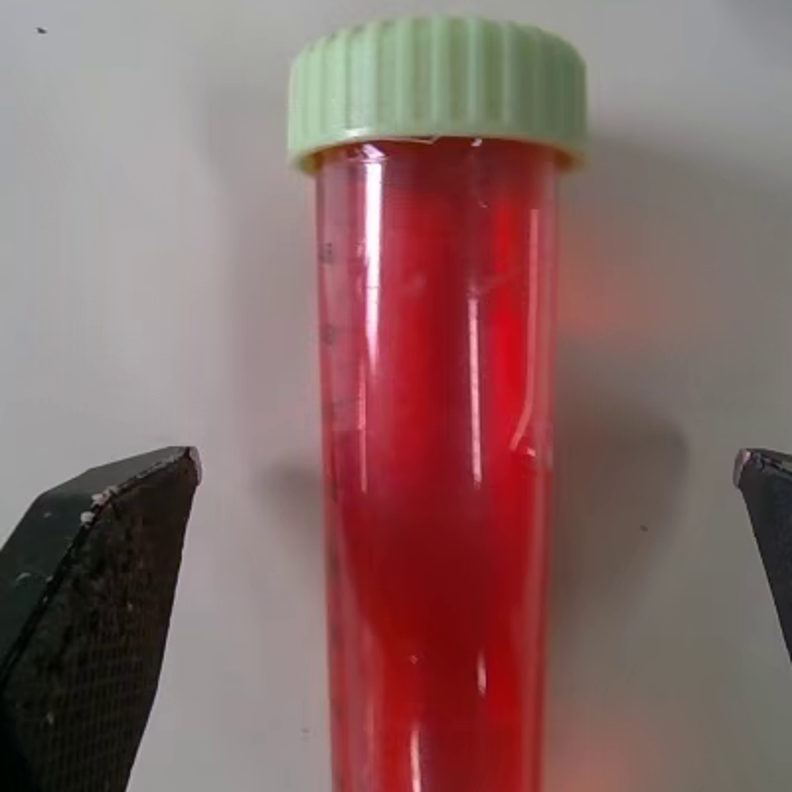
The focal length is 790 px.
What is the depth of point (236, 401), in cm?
10.8
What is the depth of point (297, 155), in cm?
9.0
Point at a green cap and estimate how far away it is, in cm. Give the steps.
Position in the image: (409, 78)
Opposite edges: (291, 94), (585, 86)
Size in the image = √((585 − 291)² + (94 − 86)²) = 294 px
Real size ≈ 3.3 cm
Depth = focal length × real size ÷ size in the image = 790 × 3.3 ÷ 294 = 8.9 cm
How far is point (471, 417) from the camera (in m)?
0.088
